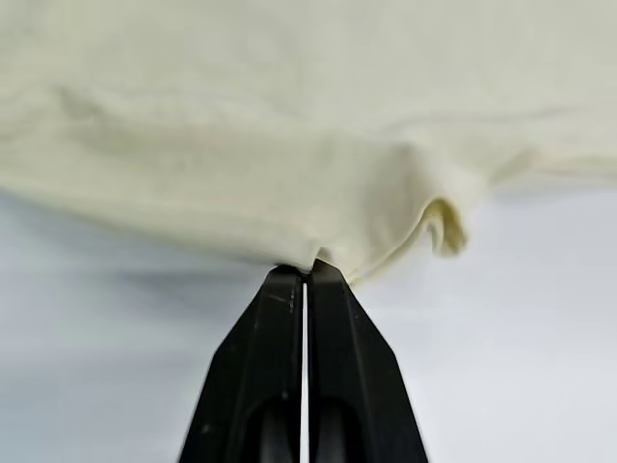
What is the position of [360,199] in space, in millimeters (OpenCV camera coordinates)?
(21, -19, 114)

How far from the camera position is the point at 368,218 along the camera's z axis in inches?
4.44

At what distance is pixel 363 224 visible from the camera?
0.112 metres

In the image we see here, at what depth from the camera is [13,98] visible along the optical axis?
106mm

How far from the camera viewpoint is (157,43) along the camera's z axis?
0.118m

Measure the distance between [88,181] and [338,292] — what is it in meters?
0.100

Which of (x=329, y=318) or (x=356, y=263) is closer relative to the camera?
(x=329, y=318)

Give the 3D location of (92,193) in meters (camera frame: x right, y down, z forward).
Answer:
(-0.077, -0.020, 0.105)

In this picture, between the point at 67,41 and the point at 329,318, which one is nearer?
the point at 329,318

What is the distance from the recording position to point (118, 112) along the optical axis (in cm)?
10.7

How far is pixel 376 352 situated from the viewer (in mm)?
62

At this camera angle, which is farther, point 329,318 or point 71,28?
point 71,28

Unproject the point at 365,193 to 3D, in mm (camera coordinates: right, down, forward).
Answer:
(23, -22, 115)

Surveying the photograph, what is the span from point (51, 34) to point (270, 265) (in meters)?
0.127

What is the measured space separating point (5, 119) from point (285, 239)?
112 millimetres

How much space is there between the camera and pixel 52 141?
10.7 cm

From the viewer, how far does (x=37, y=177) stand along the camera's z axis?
0.103 meters

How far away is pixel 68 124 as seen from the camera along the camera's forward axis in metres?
0.108

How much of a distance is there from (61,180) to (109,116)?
0.029 metres
